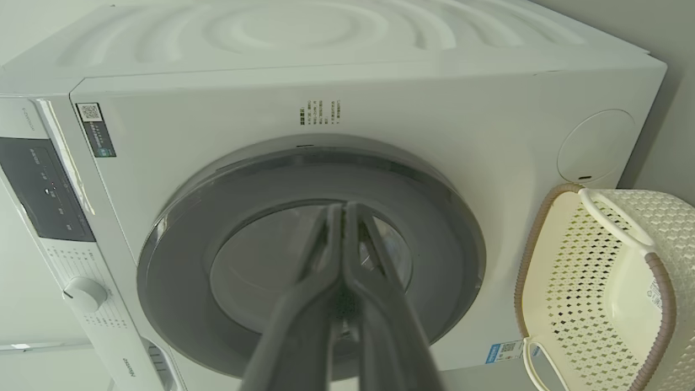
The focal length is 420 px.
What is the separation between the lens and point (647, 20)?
1.649ft

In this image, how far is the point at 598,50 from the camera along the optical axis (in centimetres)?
49.7

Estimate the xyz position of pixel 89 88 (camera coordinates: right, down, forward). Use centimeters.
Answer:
(-24.7, -10.2, 38.3)

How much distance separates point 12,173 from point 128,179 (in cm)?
11.8

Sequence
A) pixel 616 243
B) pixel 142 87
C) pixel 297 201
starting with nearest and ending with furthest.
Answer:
pixel 142 87 < pixel 297 201 < pixel 616 243

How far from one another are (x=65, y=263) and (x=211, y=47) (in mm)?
320

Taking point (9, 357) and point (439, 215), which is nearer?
point (439, 215)

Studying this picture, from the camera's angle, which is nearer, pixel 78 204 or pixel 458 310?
pixel 78 204

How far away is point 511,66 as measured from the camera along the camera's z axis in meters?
0.44

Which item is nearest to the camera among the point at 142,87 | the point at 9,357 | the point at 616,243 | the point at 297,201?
the point at 142,87

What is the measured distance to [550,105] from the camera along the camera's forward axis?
0.46m

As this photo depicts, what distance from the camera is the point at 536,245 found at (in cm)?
58.8

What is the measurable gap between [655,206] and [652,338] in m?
0.21

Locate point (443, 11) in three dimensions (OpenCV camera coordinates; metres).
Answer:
(0.156, -0.301, 0.650)

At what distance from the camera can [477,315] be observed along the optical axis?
0.69m

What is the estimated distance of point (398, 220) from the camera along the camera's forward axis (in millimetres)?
508

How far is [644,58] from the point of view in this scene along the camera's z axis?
0.47 m

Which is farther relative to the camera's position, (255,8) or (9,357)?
(9,357)

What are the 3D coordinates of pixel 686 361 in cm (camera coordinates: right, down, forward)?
(33.0, 16.3, 40.5)

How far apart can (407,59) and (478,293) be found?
0.39 meters

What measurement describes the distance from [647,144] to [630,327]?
0.26m

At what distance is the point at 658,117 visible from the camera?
50.7cm

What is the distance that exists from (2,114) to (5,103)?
14mm
